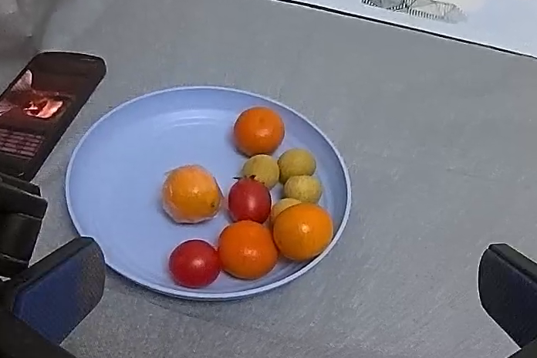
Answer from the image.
<question>If the robot picked up the phone at [25, 123], would it need to carry it left or right to reach the orange at [248, 251]? Return JSON.</question>
<answer>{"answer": "right"}</answer>
<question>With respect to the orange at [248, 251], does the blue plate at [124, 157] appear down or up in the frame? Return JSON.</question>
<answer>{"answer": "up"}</answer>
<question>For the blue plate at [124, 157] to end up at the orange at [248, 251], does it shift right or left? Return JSON.</question>
<answer>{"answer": "right"}</answer>
<question>Is the blue plate at [124, 157] slimmer than 100 millimeters? Return JSON.</question>
<answer>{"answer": false}</answer>
